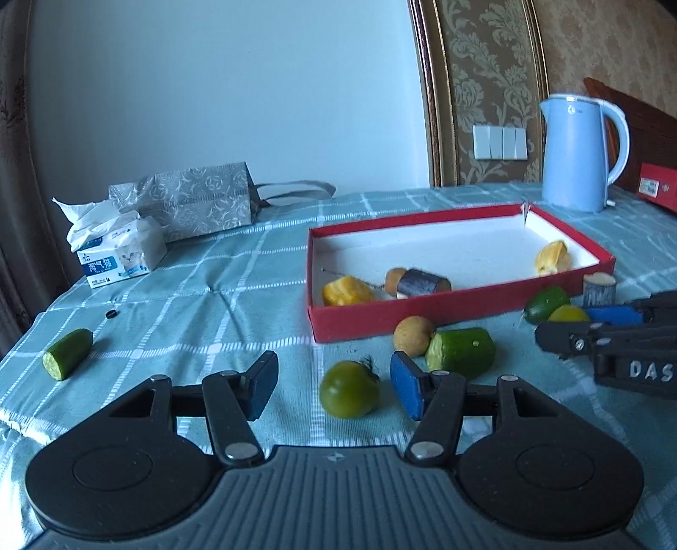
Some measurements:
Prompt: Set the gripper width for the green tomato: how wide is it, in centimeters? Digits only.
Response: 3.4

